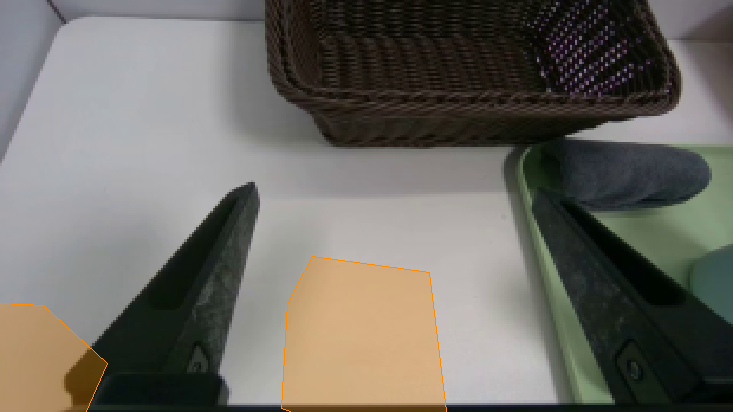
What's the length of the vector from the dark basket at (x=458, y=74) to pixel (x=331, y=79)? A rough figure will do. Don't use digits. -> thirteen centimetres
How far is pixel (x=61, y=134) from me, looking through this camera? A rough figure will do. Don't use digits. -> thirty-one centimetres
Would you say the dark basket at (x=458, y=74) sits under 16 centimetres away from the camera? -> no
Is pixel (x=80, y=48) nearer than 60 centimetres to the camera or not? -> yes
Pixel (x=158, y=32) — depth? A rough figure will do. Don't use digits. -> thirty-eight centimetres
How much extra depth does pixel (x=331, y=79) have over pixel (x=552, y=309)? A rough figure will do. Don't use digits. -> seven centimetres
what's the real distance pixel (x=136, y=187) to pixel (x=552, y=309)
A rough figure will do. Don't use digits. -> thirty-four centimetres
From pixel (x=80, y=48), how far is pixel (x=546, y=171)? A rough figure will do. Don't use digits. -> forty-six centimetres
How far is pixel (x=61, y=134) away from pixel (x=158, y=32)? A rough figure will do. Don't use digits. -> fourteen centimetres
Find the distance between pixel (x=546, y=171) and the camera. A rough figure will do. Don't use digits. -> thirty-four centimetres
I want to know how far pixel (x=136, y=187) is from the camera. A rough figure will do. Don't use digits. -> thirty centimetres
